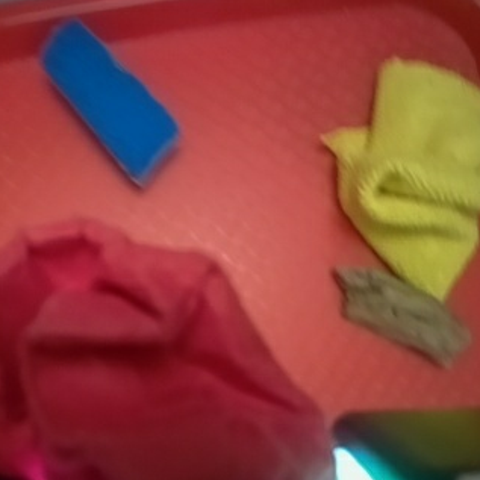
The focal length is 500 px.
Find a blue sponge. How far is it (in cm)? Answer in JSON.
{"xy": [127, 120], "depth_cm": 20.4}
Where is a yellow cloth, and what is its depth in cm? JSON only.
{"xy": [436, 158], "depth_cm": 19.8}
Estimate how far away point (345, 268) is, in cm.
21.4
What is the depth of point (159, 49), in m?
0.223
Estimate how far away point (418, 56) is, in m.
0.230
